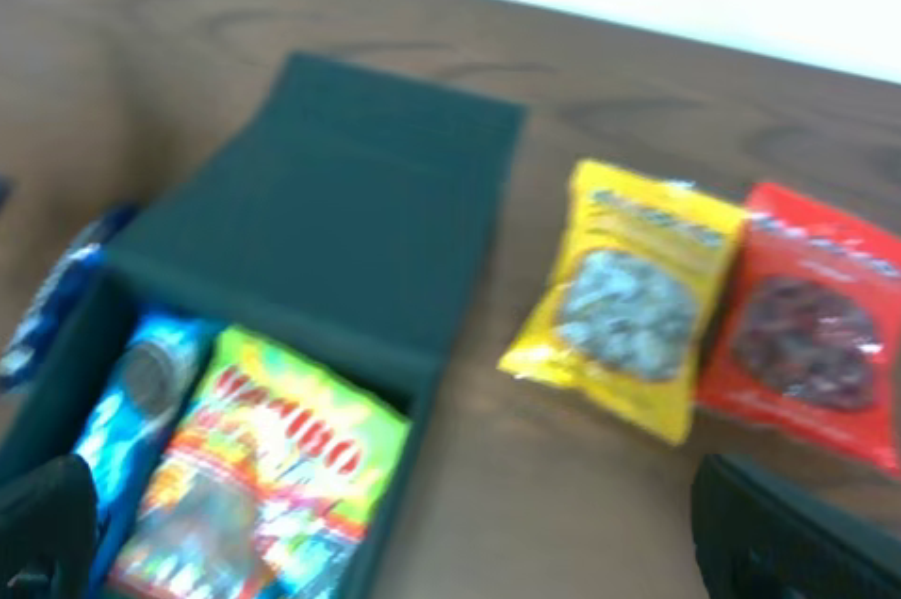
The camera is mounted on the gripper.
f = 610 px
Should the robot move its gripper left or right to get away from the yellow snack packet at (636,300)?
Answer:
left
Please indicate whether the robot's gripper is to the left or right of the red snack packet at (815,326) in the image.
Answer:
left
Will the fingertips go beyond the red snack packet at (815,326) if the gripper is pushed forward 48 cm? Reply YES or NO.
Answer:
YES
